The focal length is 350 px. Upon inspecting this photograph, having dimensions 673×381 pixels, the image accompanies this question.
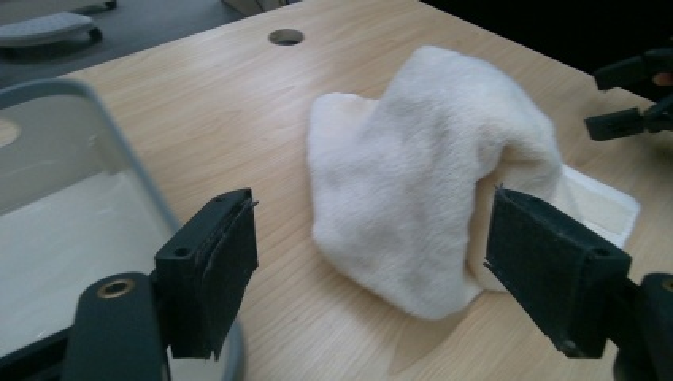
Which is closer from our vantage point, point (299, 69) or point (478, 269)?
point (478, 269)

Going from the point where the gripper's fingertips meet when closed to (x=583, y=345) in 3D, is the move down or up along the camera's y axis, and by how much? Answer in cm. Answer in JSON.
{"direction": "down", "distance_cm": 2.5}

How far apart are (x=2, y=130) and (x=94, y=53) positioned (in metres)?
1.585

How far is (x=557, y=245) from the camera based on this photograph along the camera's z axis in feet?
0.243

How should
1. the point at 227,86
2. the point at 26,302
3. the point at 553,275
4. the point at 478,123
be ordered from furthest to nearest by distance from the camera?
the point at 227,86
the point at 26,302
the point at 478,123
the point at 553,275

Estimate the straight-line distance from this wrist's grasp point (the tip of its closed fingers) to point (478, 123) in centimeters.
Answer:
10.5

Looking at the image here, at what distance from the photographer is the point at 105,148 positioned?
0.919 ft

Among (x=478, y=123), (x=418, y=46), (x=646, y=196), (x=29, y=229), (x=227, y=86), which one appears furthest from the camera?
(x=418, y=46)

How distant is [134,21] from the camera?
1.676m

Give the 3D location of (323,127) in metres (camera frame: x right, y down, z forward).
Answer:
(-0.013, -0.060, 0.328)

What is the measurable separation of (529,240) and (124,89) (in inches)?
17.30

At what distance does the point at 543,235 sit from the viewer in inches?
3.08

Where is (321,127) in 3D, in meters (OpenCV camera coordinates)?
(-0.015, -0.060, 0.328)

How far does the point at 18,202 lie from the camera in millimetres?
281

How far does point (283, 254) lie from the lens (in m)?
0.264

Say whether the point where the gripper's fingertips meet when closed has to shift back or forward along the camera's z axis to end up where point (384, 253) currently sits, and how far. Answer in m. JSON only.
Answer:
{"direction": "forward", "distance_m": 0.108}

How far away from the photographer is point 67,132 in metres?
0.264

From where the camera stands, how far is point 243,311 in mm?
235

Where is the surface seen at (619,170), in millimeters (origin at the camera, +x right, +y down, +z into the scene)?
(273, -19, 329)

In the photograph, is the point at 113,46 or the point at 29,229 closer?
the point at 29,229

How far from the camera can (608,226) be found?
11.13 inches

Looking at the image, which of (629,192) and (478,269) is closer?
(478,269)

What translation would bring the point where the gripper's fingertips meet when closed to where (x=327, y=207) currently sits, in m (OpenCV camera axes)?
(-0.016, 0.004, 0.137)

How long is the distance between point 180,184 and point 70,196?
9.0cm

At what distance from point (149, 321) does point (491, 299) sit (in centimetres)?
24.1

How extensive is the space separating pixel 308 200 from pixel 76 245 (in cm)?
18.2

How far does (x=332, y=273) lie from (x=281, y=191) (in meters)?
0.090
